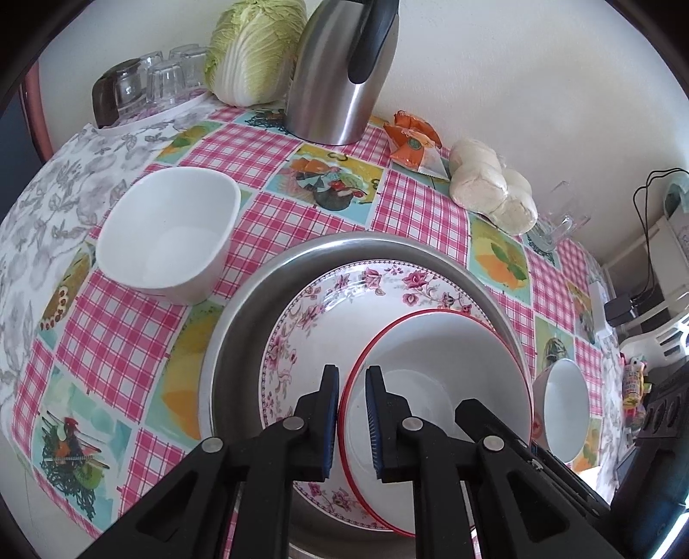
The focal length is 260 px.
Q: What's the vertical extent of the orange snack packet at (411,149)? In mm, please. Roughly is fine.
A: ~44 millimetres
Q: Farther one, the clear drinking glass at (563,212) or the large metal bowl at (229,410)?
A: the clear drinking glass
